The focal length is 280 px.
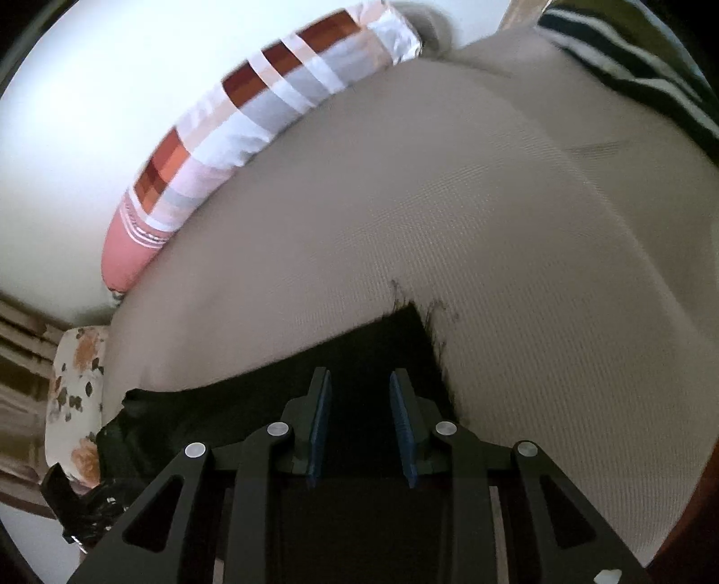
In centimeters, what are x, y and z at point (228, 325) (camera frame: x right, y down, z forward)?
(-13.3, 2.1, 26.3)

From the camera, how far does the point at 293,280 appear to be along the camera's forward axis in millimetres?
232

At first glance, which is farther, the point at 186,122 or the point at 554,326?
the point at 186,122

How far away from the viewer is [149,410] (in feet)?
0.994

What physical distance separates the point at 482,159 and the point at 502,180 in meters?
0.028

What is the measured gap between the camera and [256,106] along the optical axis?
0.298m

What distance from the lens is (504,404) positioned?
12.4cm

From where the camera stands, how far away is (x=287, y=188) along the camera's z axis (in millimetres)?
293

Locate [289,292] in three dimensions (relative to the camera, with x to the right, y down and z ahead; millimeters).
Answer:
(-57, -10, 229)

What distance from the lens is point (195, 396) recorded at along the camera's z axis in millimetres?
251

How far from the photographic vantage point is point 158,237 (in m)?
0.456

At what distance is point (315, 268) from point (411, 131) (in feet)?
0.528

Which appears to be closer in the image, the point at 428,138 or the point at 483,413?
the point at 483,413

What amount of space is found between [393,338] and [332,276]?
0.073 meters

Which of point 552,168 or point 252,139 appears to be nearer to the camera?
point 552,168

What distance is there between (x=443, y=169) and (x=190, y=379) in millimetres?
338

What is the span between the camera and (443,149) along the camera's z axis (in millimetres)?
198
